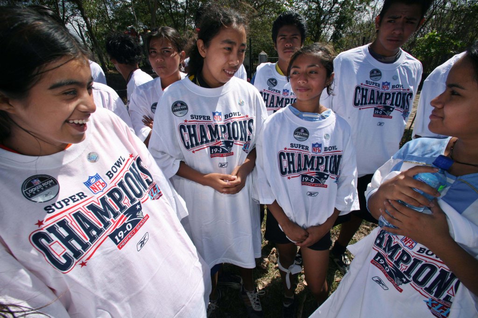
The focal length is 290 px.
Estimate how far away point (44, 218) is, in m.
0.668
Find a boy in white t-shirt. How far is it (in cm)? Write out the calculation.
Pixel: (277, 71)
Edge pixels: (267, 113), (293, 12)
Size in the image = sqrt((293 - 267)^2 + (113 - 12)^2) = 104 px
True size ≈ 60.9 cm
Distance from the camera = focal length * true size / size in the image = 290 * 60.9 / 104 = 169.8 cm
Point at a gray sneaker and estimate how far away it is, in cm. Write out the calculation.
Pixel: (252, 302)
Edge pixels: (243, 285), (258, 317)
Size in the image = sqrt((258 - 243)^2 + (317 - 285)^2) = 35 px
True size ≈ 16.4 cm
Distance from the camera = focal length * true size / size in the image = 290 * 16.4 / 35 = 135.9 cm
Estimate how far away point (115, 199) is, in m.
0.782
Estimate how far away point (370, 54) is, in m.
1.409
